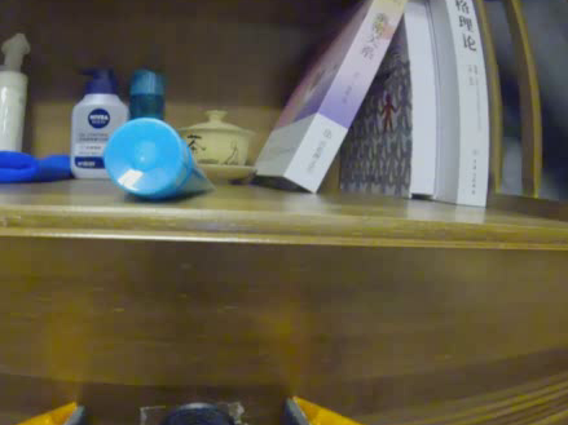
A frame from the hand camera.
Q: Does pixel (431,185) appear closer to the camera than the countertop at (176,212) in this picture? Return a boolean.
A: false
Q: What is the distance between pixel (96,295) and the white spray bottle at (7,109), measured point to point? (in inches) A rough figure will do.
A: 14 inches
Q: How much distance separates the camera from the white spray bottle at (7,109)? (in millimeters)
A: 355 millimeters
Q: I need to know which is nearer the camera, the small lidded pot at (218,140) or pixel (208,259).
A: pixel (208,259)
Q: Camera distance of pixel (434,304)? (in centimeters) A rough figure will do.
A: 15 centimeters
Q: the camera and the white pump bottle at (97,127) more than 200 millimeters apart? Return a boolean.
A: true
